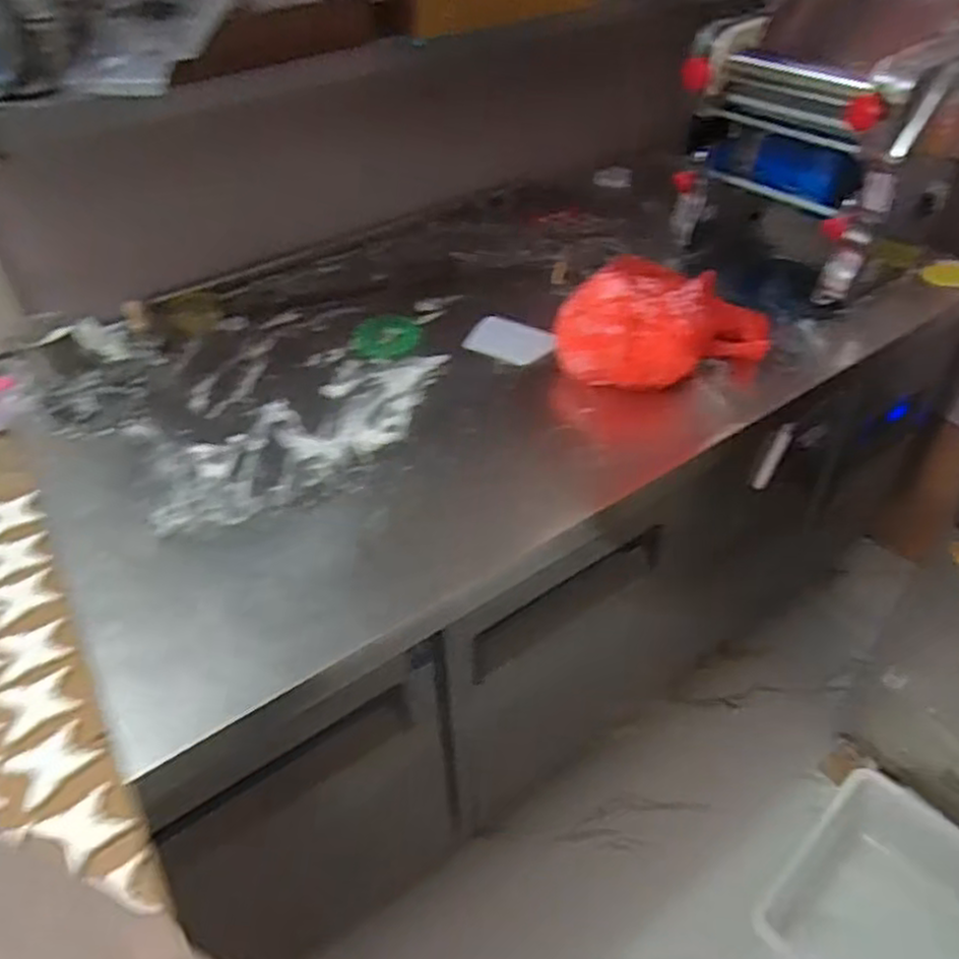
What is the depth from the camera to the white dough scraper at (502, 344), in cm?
118.9
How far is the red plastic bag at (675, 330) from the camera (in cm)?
110.4
